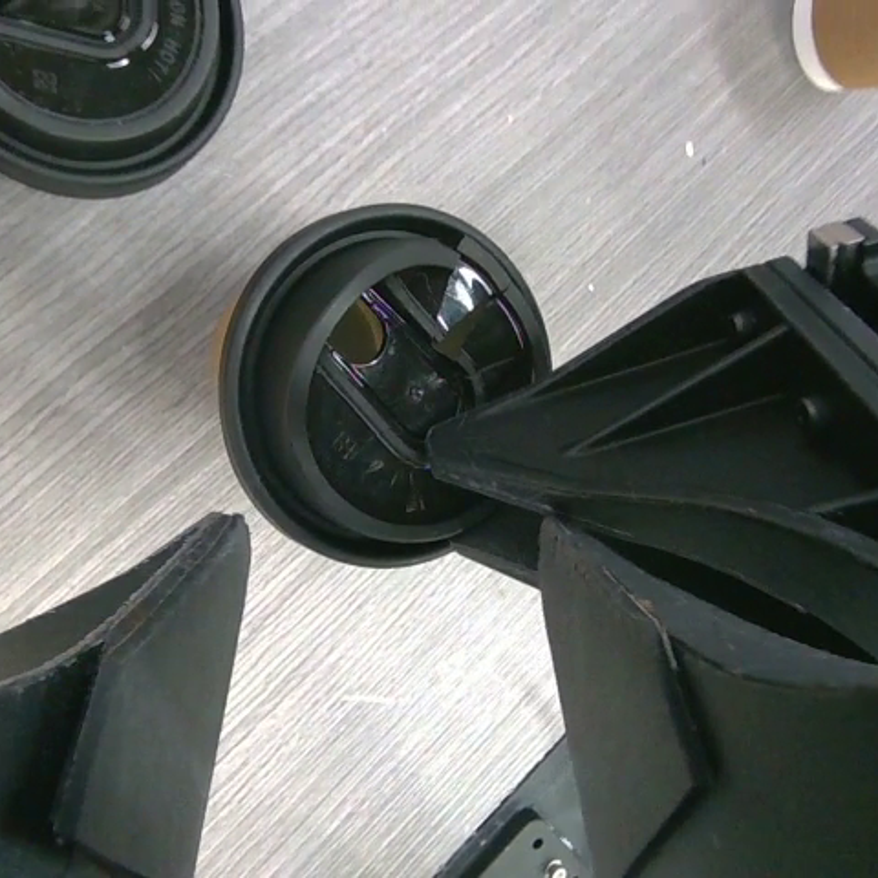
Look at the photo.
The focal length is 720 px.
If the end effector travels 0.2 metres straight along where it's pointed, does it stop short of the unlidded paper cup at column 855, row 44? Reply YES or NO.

YES

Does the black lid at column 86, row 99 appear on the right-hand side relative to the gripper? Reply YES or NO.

NO

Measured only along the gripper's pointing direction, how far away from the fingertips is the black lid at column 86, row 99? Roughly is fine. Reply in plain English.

The along-axis distance from the fingertips to the black lid at column 86, row 99 works out to 0.10 metres.

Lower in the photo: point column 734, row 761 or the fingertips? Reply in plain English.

Point column 734, row 761 is lower in the photo.

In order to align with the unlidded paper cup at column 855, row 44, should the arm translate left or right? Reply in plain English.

Relative to the gripper, the unlidded paper cup at column 855, row 44 is on the right.

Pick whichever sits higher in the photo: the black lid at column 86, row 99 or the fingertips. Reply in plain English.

In the photo, the black lid at column 86, row 99 appears higher than the fingertips.

